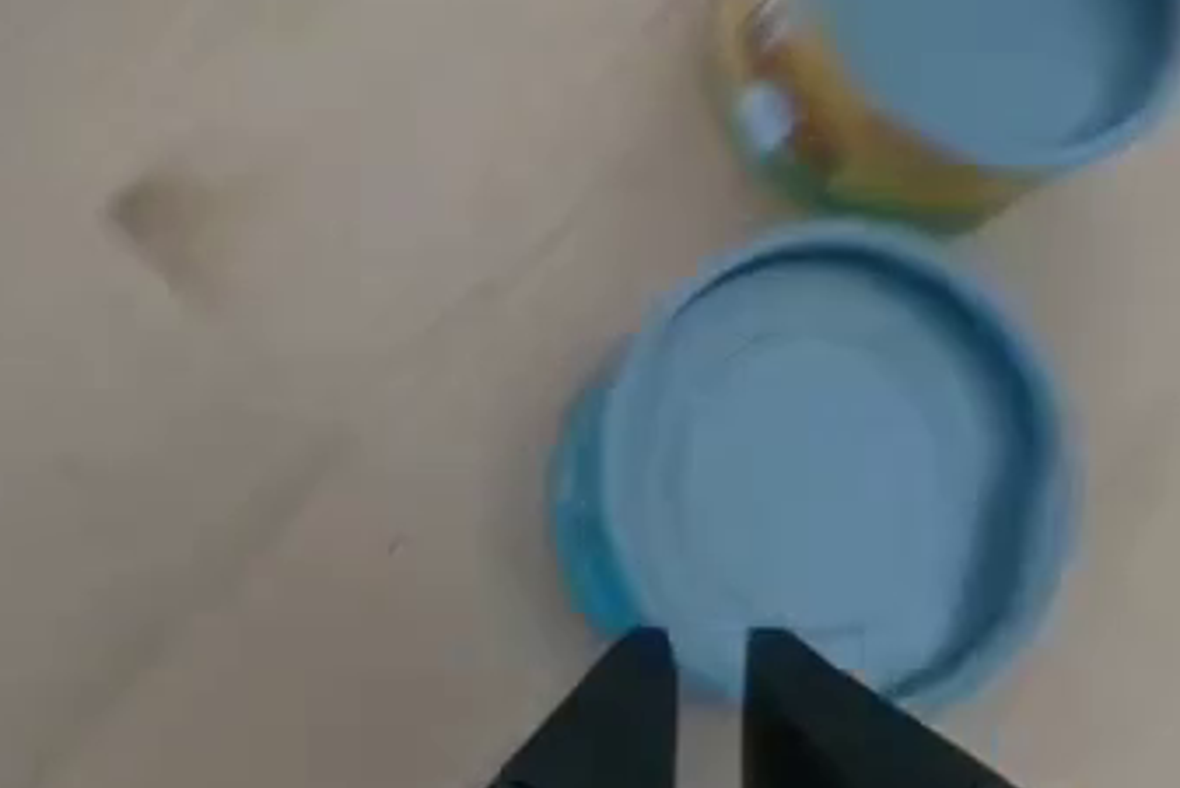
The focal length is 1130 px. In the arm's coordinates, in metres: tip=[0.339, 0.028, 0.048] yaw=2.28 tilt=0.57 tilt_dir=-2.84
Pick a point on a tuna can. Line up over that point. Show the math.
Tuna can: pixel (824, 467)
Spot straight below the gripper: (556, 694)
Gap right in the picture: about 0.028 m
Gap up in the picture: about 0.029 m
Picture right, in the arm's axes = (cos(yaw), sin(yaw)) = (cos(2.28), sin(2.28)) = (-0.651, 0.759)
Picture up, in the arm's axes = (-sin(yaw), cos(yaw)) = (-0.759, -0.651)
Move = gap right * picture right + gap up * picture up = 0.028 * (-0.651, 0.759) + 0.029 * (-0.759, -0.651) = (-0.040, 0.002) m
New position = tip + move = (0.339, 0.028) + (-0.040, 0.002) = (0.299, 0.030) m
Distance to move = sqrt((-0.040)^2 + 0.002^2) = 0.040 m
Already lined up (within 0.02 m)? 0.040 >= 0.02, so no
